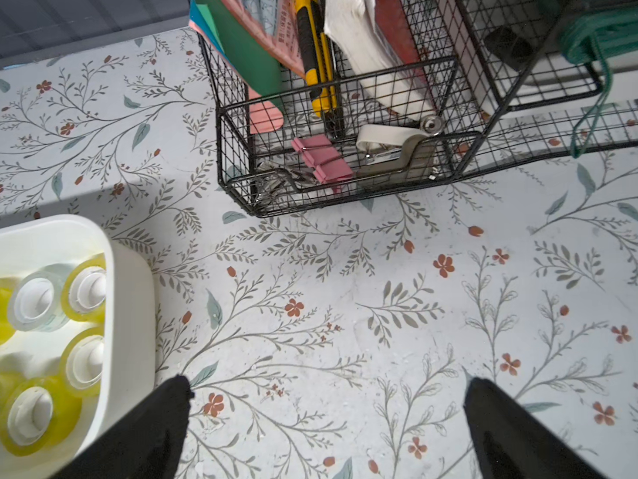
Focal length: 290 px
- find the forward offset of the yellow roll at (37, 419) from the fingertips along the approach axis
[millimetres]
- 82 mm.
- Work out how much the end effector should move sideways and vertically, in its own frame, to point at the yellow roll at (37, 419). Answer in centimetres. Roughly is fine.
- 24 cm to the left, then 15 cm down.
